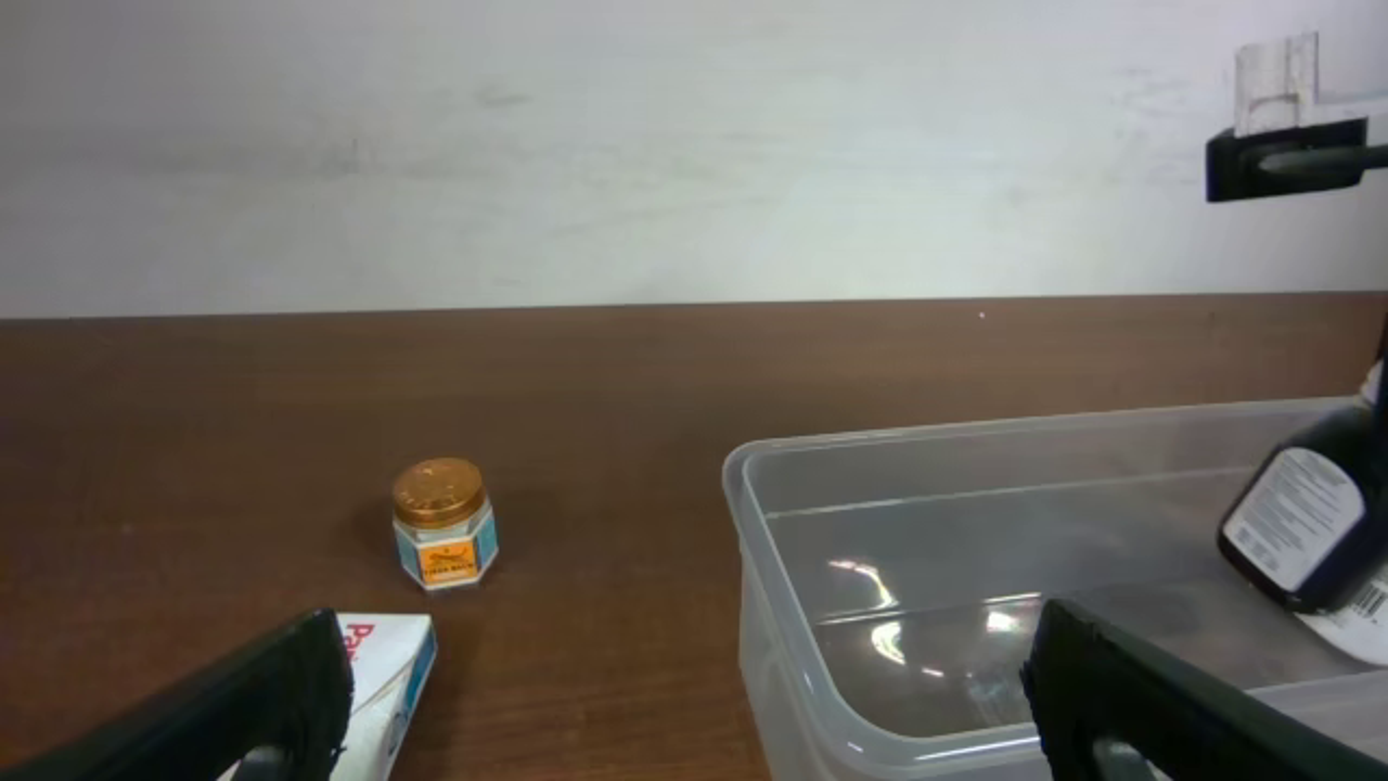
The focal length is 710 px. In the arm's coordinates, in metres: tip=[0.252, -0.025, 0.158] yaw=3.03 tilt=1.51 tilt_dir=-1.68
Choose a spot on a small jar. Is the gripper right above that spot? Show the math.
Small jar: pixel (445, 523)
Spot straight below the gripper: below the image
Offset right in the image: about -0.105 m
Offset up in the image: about 0.171 m
Image right, in the arm's axes = (cos(yaw), sin(yaw)) = (cos(3.03), sin(3.03)) = (-0.994, 0.111)
Image up, in the arm's axes = (-sin(yaw), cos(yaw)) = (-0.111, -0.994)
Move = offset right * image right + offset up * image up = -0.105 * (-0.994, 0.111) + 0.171 * (-0.111, -0.994) = (0.085, -0.182) m
New position = tip + move = (0.252, -0.025) + (0.085, -0.182) = (0.337, -0.207) m
Distance to move = sqrt(0.085^2 + (-0.182)^2) = 0.201 m
Lined up (within 0.02 m)? 0.201 >= 0.02, so no
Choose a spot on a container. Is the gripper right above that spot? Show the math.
Container: pixel (918, 530)
Spot straight below the gripper: below the image
Offset right in the image: about 0.098 m
Offset up in the image: about 0.164 m
Image right, in the arm's axes = (cos(yaw), sin(yaw)) = (cos(3.03), sin(3.03)) = (-0.994, 0.111)
Image up, in the arm's axes = (-sin(yaw), cos(yaw)) = (-0.111, -0.994)
Move = offset right * image right + offset up * image up = 0.098 * (-0.994, 0.111) + 0.164 * (-0.111, -0.994) = (-0.116, -0.152) m
New position = tip + move = (0.252, -0.025) + (-0.116, -0.152) = (0.136, -0.177) m
Distance to move = sqrt((-0.116)^2 + (-0.152)^2) = 0.191 m
Lined up (within 0.02 m)? 0.191 >= 0.02, so no
